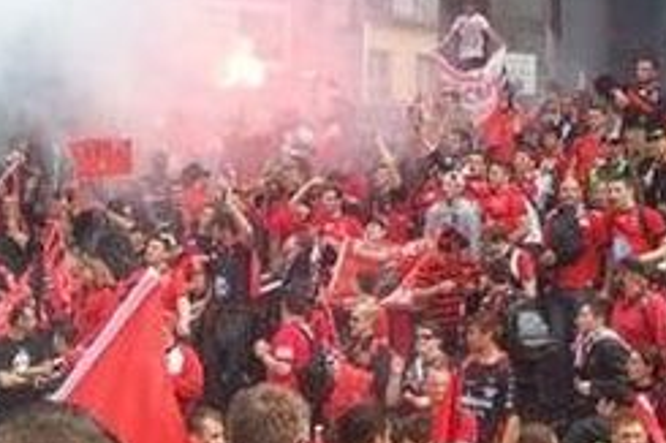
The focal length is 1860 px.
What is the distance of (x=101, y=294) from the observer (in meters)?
16.5

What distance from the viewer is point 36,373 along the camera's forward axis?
14.7m

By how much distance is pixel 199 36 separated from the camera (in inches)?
1348

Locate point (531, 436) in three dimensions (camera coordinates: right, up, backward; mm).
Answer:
(727, -788, -6778)

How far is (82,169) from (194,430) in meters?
13.4

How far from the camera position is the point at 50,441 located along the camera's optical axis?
262 cm

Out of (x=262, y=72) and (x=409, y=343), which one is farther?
(x=262, y=72)

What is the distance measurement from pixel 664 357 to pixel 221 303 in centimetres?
523

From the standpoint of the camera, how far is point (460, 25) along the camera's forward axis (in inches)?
964

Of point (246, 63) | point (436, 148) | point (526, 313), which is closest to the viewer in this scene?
point (526, 313)

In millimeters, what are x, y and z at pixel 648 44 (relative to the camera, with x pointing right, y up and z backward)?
(7402, 4155, -43442)

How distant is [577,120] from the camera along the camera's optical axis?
67.3 feet

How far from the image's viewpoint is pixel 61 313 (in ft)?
59.4

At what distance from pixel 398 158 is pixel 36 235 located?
4318 mm

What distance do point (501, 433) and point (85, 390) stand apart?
7.67 meters

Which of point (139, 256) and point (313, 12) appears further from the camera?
point (313, 12)

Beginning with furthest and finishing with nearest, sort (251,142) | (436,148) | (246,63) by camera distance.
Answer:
(246,63), (251,142), (436,148)

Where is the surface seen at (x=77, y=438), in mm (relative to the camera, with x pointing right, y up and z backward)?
(-358, -306, -2637)

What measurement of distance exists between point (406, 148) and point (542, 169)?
466 cm

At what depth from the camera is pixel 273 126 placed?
89.1 ft

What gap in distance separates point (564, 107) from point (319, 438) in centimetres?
1122

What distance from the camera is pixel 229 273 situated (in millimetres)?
17405

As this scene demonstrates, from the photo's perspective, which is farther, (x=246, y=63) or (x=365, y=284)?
(x=246, y=63)
